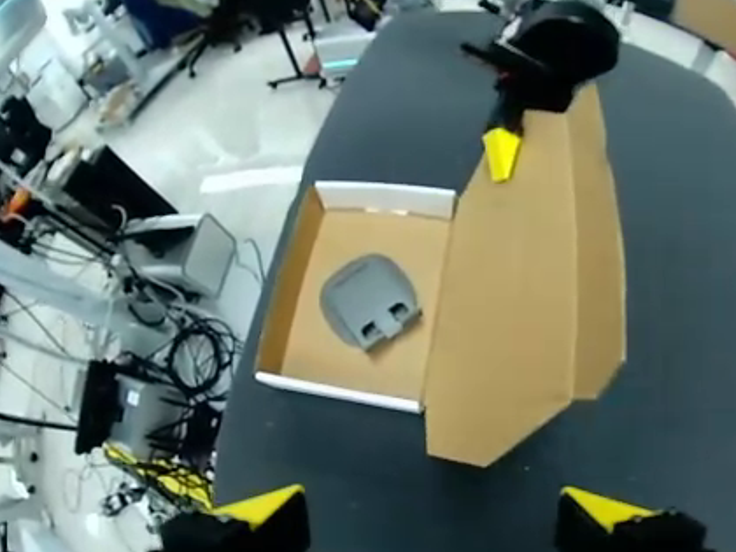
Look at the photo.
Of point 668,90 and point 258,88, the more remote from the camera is point 258,88.
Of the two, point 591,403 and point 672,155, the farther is point 672,155.
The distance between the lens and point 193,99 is 2.14 m.
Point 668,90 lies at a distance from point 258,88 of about 2.07 m.
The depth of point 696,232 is 0.30 m.
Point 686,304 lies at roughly 0.27 m from the camera.
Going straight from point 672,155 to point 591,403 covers 0.37 m.
